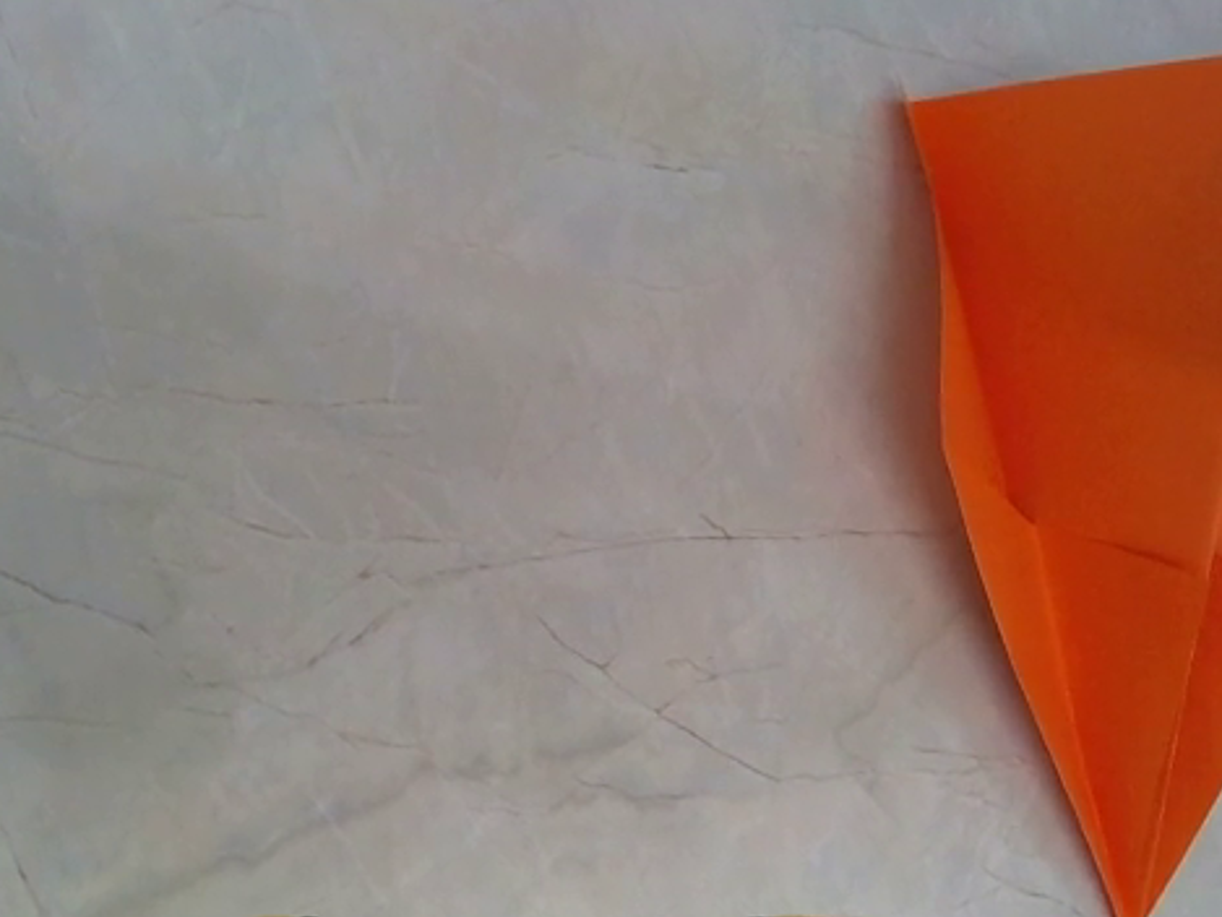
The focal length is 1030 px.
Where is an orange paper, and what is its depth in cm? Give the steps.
Position in the image: (1126, 410)
Edge pixels: (1106, 73), (1185, 853)
Span in pixels = √((1185 − 1106)² + (853 − 73)²) = 784 px
Actual span ≈ 16.9 cm
Depth = focal length × actual span / span in pixels = 1030 × 16.9 / 784 = 22.2 cm
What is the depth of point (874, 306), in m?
0.23
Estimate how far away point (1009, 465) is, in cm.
23.4
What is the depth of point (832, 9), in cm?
24.0
